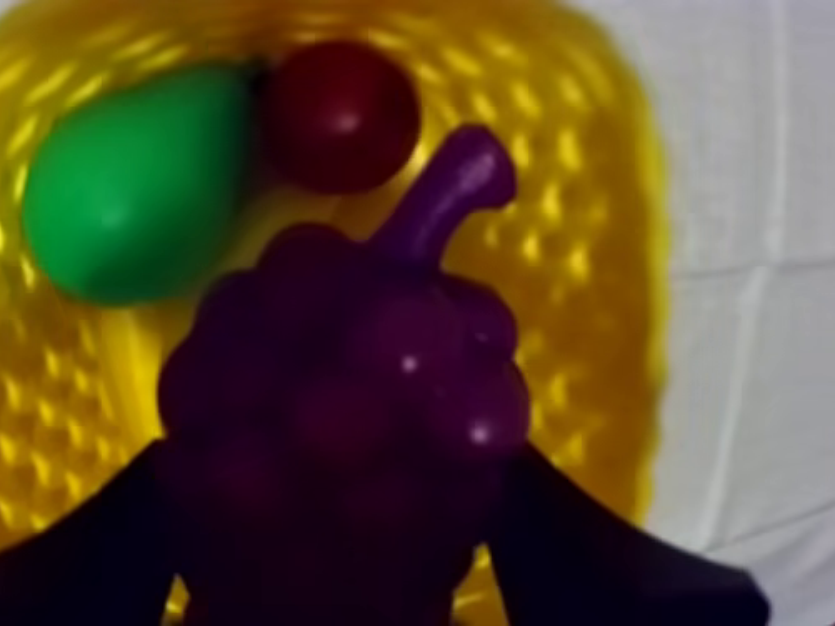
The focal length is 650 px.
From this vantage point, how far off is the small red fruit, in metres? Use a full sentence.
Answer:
Along the camera's viewing axis, the small red fruit is 0.17 m out.
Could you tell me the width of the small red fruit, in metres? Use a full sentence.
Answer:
The real-world width of the small red fruit is close to 0.05 m.
